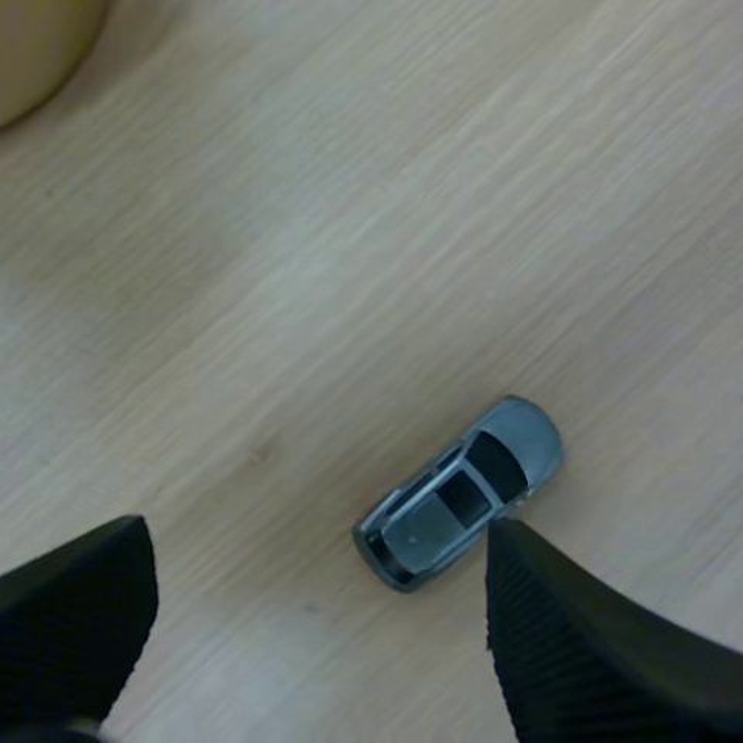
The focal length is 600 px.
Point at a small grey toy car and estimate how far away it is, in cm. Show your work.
Location: (462, 491)
Edges: (374, 568), (548, 418)
Size in pixels = √((548 − 374)² + (568 − 418)²) = 230 px
Actual size ≈ 6.6 cm
Distance = focal length × actual size / size in pixels = 600 × 6.6 / 230 = 17.2 cm
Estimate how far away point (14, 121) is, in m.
0.203
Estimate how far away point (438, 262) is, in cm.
19.7
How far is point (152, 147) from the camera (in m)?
0.202
